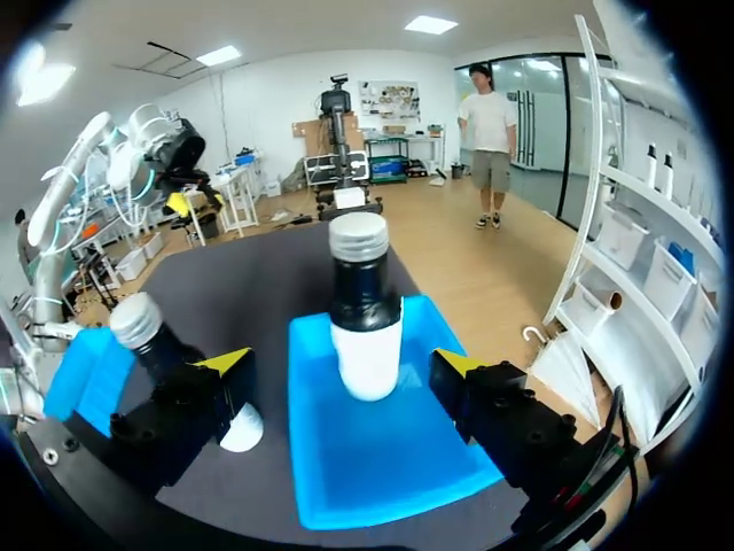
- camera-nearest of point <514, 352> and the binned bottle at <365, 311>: the binned bottle at <365, 311>
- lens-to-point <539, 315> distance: 1.21 metres
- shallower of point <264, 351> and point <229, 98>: point <264, 351>
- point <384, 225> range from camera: 0.16 metres
